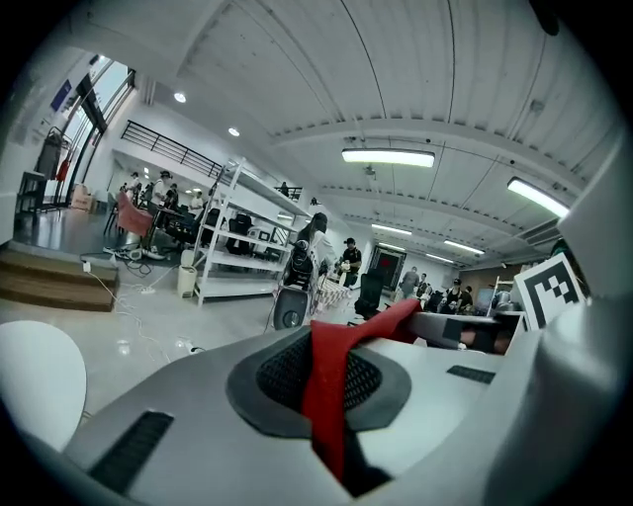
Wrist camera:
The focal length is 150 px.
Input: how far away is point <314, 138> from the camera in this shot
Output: 5.8 ft.
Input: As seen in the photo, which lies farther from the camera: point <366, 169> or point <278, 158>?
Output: Point <278, 158>.
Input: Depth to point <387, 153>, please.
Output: 4.6 ft.
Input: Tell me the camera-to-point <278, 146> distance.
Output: 7.1 ft.
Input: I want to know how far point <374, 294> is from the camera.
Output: 7.6 ft.
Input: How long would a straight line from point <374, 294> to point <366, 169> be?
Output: 6.3 ft.
